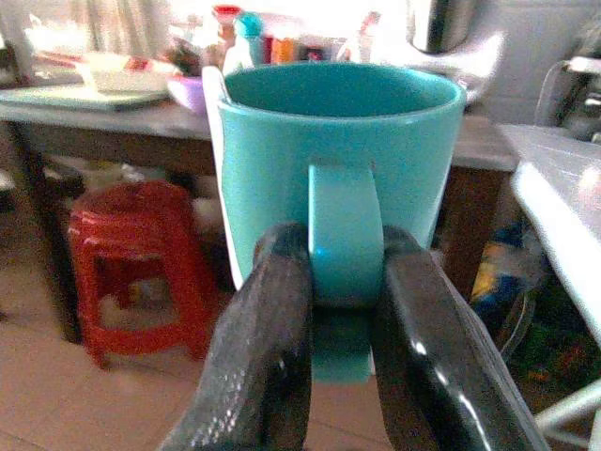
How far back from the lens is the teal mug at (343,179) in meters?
0.084m
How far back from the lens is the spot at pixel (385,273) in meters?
0.072m
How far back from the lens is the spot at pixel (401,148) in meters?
0.091m
